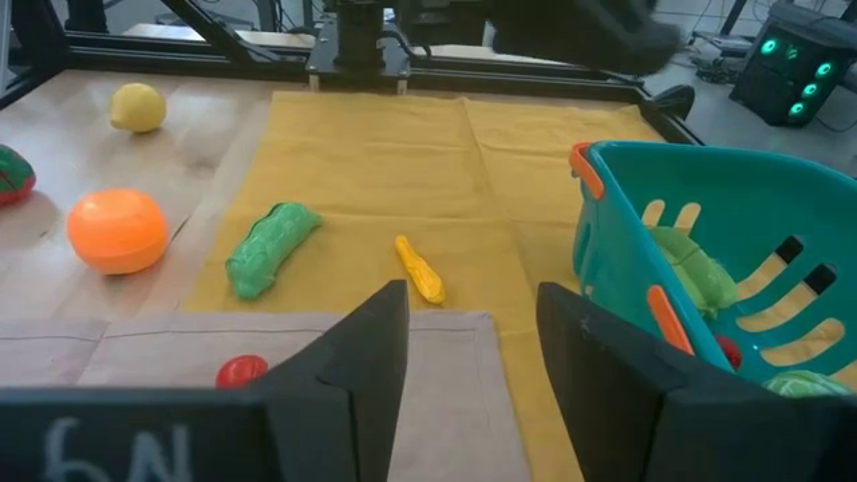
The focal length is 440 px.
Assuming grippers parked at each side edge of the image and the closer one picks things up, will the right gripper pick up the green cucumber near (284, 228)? no
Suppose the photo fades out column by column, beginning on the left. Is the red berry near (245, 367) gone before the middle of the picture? yes
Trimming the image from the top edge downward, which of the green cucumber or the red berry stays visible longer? the red berry
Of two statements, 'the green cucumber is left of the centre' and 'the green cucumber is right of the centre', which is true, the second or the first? the first
